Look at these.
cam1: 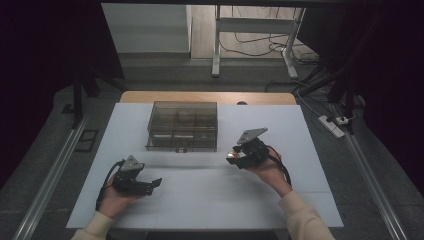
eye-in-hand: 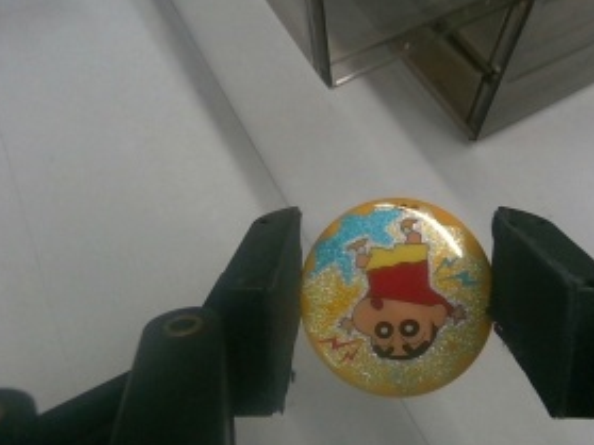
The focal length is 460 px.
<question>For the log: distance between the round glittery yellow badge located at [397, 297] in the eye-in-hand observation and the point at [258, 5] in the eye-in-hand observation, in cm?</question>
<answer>~20.2 centimeters.</answer>
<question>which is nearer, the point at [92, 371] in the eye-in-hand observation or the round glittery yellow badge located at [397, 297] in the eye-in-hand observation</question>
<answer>The round glittery yellow badge located at [397, 297] in the eye-in-hand observation.</answer>
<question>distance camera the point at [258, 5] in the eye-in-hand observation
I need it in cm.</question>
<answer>~23.7 centimeters.</answer>
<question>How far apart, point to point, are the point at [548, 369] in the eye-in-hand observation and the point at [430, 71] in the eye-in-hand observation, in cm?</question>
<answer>~15.2 centimeters.</answer>
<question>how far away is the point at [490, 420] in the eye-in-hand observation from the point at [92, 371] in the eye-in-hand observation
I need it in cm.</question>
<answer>~13.3 centimeters.</answer>
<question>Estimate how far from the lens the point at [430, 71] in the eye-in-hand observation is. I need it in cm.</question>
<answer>~19.3 centimeters.</answer>
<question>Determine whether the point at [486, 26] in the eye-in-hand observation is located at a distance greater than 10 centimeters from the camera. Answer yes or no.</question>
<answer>Yes.</answer>
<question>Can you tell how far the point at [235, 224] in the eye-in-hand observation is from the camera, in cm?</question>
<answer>~18.4 centimeters.</answer>
